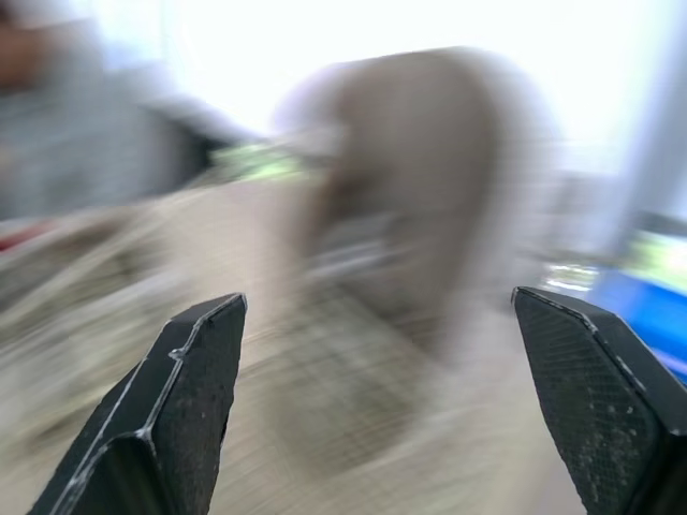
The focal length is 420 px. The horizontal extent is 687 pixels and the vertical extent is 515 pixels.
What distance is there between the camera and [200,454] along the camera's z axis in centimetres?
7.3

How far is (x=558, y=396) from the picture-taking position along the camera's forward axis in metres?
0.08

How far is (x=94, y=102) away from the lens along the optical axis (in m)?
0.85

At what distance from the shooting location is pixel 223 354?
8.9cm

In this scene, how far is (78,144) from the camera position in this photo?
85.1 centimetres

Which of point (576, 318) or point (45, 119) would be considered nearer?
point (576, 318)

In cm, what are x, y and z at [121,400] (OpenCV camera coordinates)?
(-3.3, 2.1, 6.3)

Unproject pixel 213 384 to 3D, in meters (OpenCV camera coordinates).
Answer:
(-0.025, 0.024, 0.080)

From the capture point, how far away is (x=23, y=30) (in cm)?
79.0

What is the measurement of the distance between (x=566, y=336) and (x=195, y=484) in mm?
72

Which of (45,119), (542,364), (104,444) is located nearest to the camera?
(104,444)

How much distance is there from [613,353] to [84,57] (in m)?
1.03

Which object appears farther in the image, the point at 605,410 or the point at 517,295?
the point at 517,295

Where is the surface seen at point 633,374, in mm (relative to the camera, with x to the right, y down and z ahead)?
(44, 18, 64)

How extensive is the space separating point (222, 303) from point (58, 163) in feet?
3.12

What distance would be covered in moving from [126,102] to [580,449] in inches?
39.40

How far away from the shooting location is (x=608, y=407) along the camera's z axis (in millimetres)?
66

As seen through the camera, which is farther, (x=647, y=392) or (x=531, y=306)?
(x=531, y=306)

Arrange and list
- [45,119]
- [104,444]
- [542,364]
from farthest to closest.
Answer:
[45,119]
[542,364]
[104,444]

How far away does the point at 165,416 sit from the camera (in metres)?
0.06

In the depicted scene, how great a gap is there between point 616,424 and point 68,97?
1.03 meters

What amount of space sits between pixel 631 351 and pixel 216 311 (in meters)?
0.08

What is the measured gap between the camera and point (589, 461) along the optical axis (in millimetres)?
71
